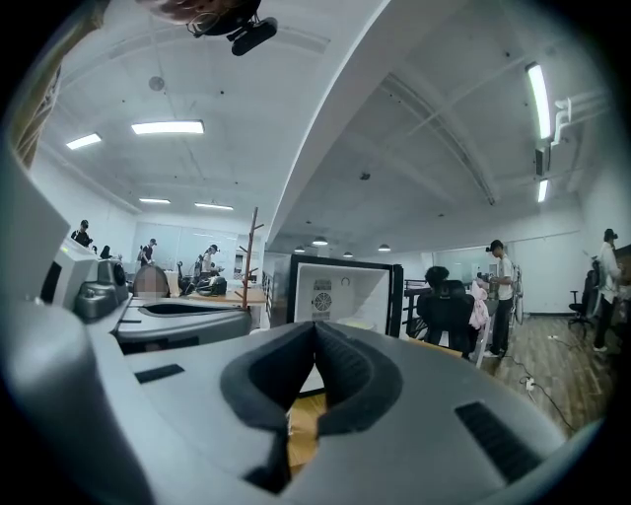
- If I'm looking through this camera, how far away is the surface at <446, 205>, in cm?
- About 344.0 cm from the camera.
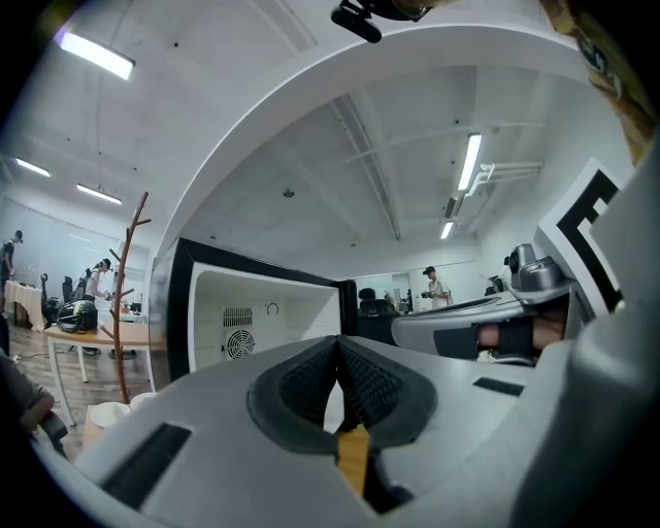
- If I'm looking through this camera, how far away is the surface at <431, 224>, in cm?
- About 429.8 cm from the camera.
